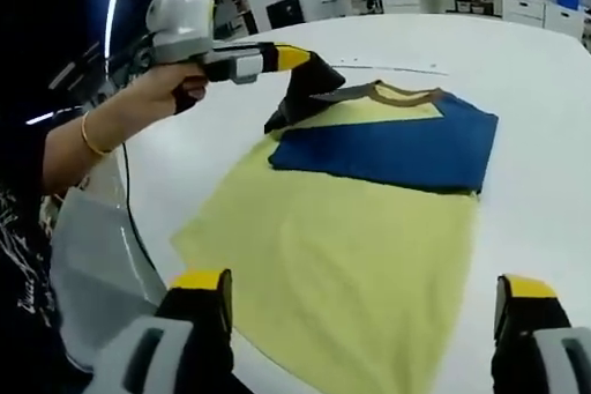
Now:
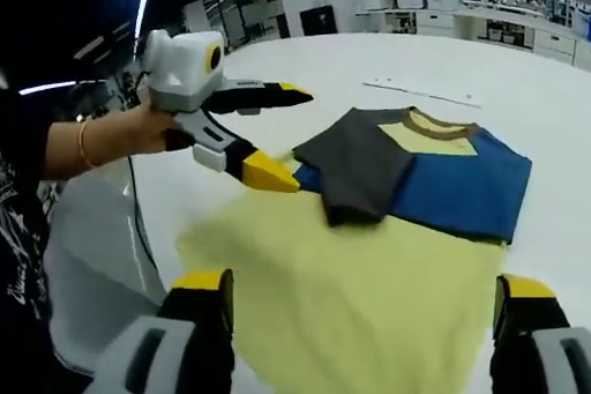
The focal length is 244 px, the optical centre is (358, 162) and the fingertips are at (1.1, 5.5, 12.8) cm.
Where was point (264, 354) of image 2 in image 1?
[264, 330]
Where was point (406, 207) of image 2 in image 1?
[379, 171]
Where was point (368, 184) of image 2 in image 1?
[341, 155]
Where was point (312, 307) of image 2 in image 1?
[301, 277]
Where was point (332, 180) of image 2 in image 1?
[308, 156]
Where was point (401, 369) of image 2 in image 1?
[389, 324]
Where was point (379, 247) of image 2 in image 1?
[356, 212]
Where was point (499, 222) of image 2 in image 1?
[467, 174]
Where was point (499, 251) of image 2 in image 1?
[470, 201]
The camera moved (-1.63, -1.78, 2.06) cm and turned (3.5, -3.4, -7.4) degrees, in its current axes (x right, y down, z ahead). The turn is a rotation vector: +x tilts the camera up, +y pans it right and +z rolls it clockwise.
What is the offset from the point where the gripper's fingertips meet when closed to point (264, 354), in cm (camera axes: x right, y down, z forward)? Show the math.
In image 1: (264, 330)
Lens distortion: too large to triangulate
Depth ≈ 15.8 cm
Right of the camera ≈ -8.5 cm
Down from the camera ≈ 17.4 cm
From the fingertips = (right, down, depth) - fingertips = (-8.5, 17.4, 15.8) - (1.1, 5.5, 12.8) = (-9.6, 11.9, 3.0) cm
Between the fingers? no
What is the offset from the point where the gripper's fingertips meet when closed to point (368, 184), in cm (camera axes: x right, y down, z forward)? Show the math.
In image 1: (341, 155)
Lens distortion: small
With the camera's turn undone = (341, 155) rotated by (-3.5, 3.4, 7.4) degrees = (356, 169)
Parallax in y = 169 - 184 = -15 px
Pixels from centre = 169 - 162 = 7 px
Depth = (focal length * move down - pixels from centre * move ahead) / parallax = (244 * (-1.78) - 7 * 2.06) / (-15) = (-434.32 - 14.42) / (-15) = -448.74 / (-15) = 29.9 cm
Right of the camera = (x - centre x) * depth / focal length = (368 - 358) * 29.9 / 244 = 1.2 cm
Down from the camera = (y - centre y) * depth / focal length = (184 - 162) * 29.9 / 244 = 2.7 cm
From the fingertips = (right, down, depth) - fingertips = (1.2, 2.7, 29.9) - (1.1, 5.5, 12.8) = (0.1, -2.8, 17.1) cm
Between the fingers? no
